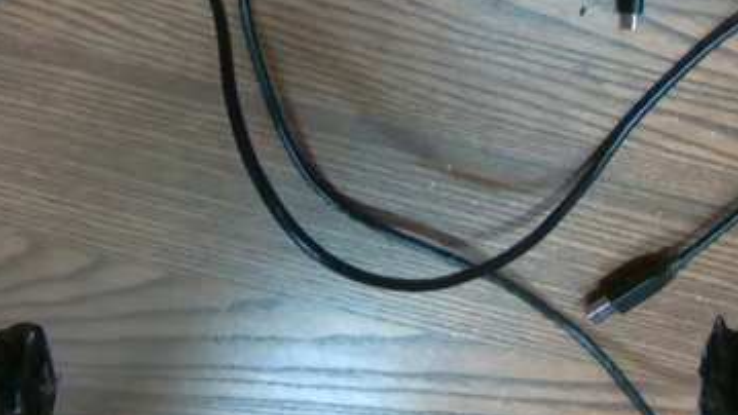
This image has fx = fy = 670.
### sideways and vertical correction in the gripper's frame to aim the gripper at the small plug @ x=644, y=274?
Right 11.5 centimetres, then down 11.7 centimetres.

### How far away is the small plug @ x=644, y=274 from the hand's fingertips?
Approx. 23.3 centimetres.

